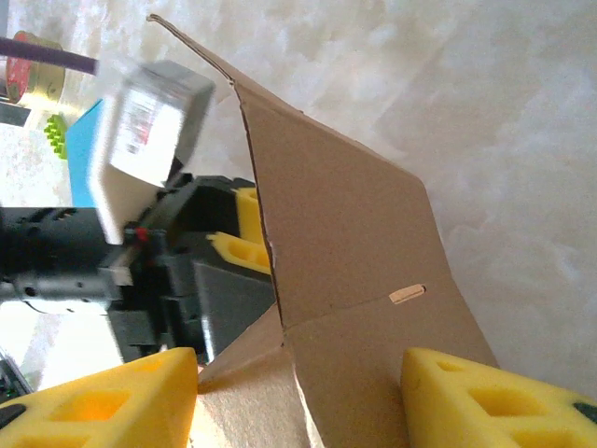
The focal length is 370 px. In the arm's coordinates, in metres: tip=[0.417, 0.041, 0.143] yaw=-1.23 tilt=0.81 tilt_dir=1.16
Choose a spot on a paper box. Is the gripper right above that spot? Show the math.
Paper box: pixel (367, 291)
Where the gripper would land: (301, 366)
Offset right in the image ≈ 0.011 m
Offset up in the image ≈ 0.018 m
Image right, in the arm's axes = (cos(yaw), sin(yaw)) = (cos(-1.23), sin(-1.23)) = (0.334, -0.942)
Image up, in the arm's axes = (-sin(yaw), cos(yaw)) = (0.942, 0.334)
Move = offset right * image right + offset up * image up = 0.011 * (0.334, -0.942) + 0.018 * (0.942, 0.334) = (0.021, -0.004) m
New position = tip + move = (0.417, 0.041) + (0.021, -0.004) = (0.438, 0.037) m
Length of the move = sqrt(0.021^2 + (-0.004)^2) = 0.021 m
Lined up (within 0.02 m)? 0.021 >= 0.02, so no
